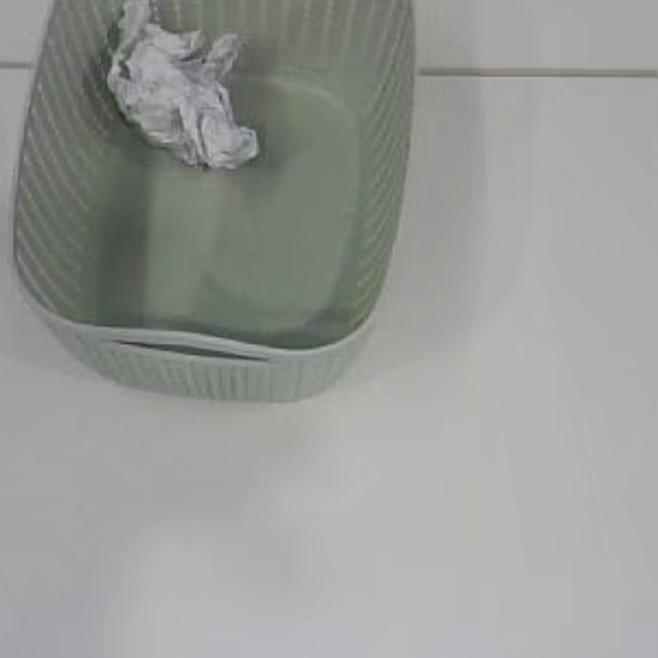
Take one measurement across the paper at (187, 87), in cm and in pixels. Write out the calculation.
Actual size ≈ 5.4 cm
Opposite edges: (164, 146), (205, 45)
Size in the image = √((205 - 164)² + (146 - 45)²) = 109 px
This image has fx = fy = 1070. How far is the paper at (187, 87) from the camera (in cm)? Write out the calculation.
Distance from the camera = focal length × actual size / size in the image = 1070 × 5.4 / 109 = 53.0 cm
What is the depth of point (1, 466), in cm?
48.7
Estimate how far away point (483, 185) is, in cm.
54.6
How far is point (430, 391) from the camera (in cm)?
51.1
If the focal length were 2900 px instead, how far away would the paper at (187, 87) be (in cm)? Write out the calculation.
Distance from the camera = focal length × actual size / size in the image = 2900 × 5.4 / 109 = 143.7 cm
